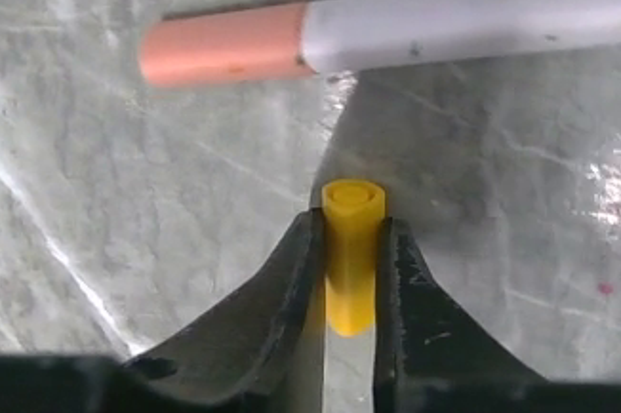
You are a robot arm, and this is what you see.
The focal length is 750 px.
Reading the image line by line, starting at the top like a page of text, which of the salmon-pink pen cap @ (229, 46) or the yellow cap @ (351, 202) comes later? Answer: the yellow cap
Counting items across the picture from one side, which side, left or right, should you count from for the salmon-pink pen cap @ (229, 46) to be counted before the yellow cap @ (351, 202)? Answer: left
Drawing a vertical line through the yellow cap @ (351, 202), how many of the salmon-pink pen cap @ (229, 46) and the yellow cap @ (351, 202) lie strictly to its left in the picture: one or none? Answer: one
